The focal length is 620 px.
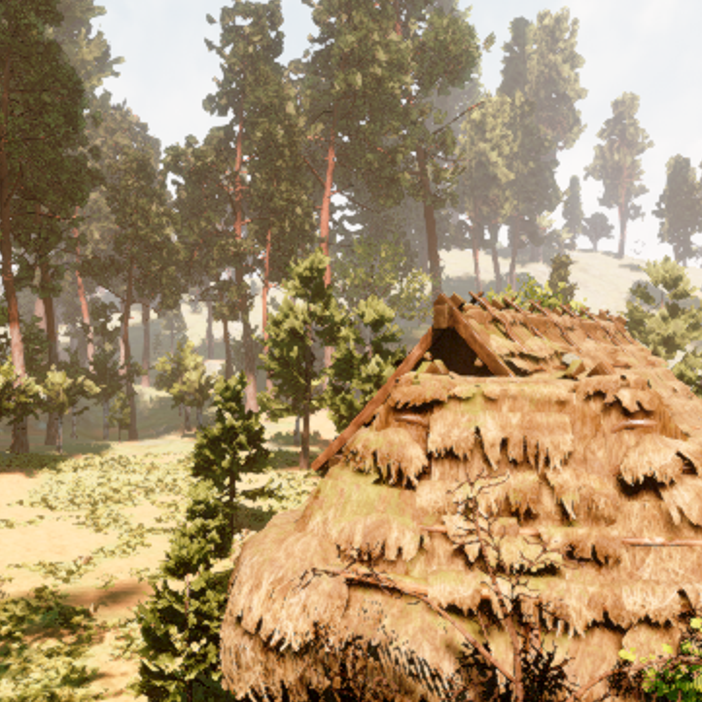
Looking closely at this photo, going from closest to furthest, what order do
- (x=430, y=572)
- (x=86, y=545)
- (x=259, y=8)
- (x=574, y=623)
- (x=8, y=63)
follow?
(x=574, y=623)
(x=430, y=572)
(x=86, y=545)
(x=8, y=63)
(x=259, y=8)

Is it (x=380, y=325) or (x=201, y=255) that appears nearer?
(x=380, y=325)

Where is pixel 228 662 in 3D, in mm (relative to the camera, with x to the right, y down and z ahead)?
(-1411, 3528, 6893)

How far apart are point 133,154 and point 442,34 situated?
29950mm

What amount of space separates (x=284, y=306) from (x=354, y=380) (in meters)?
7.28

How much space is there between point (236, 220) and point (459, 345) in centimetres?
4235

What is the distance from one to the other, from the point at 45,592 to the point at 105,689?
601cm

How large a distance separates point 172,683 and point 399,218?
219 ft

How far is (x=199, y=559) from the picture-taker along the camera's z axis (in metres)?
11.0

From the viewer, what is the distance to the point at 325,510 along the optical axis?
754cm

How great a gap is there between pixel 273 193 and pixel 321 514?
47526 mm

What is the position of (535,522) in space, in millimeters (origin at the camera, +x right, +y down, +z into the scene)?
(2076, 1956, 7211)

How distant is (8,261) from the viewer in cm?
3507

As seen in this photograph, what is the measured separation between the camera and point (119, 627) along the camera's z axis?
15.3 meters

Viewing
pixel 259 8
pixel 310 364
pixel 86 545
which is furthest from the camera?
pixel 259 8

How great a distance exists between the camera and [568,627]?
6454 millimetres

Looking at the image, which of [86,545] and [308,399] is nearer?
[86,545]

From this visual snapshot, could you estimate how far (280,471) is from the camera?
31.3m

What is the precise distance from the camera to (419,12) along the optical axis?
70.3 m

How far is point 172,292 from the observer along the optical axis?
50.8 m

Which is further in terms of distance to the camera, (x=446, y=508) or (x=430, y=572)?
(x=446, y=508)

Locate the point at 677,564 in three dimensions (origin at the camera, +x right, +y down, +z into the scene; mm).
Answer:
(3387, 2244, 6705)

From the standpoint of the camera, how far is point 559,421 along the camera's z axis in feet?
25.4
